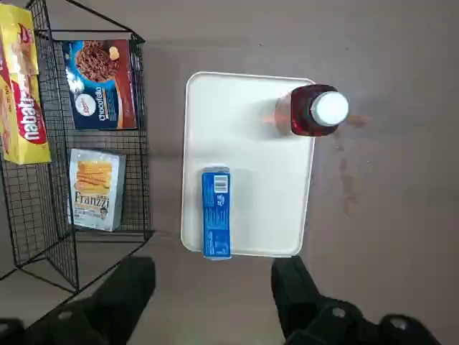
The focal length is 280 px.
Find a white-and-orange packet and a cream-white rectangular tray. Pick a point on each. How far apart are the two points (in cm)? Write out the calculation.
White-and-orange packet: pixel (98, 189), depth: about 55.0 cm
Cream-white rectangular tray: pixel (252, 164), depth: about 58.5 cm
Difference across the image: about 31.2 cm
Depth difference = 58.5 - 55.0 = 3.5 cm
Straight-line distance = sqrt(difference across the image^2 + depth difference^2) = sqrt(31.2^2 + 3.5^2) = 31.4 cm
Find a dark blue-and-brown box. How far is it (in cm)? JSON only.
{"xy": [102, 85], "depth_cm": 50.1}
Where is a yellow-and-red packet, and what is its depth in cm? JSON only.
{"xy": [23, 89], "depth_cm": 35.3}
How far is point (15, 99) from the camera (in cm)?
35.2
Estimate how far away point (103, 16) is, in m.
0.456
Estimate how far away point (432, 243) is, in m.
0.614
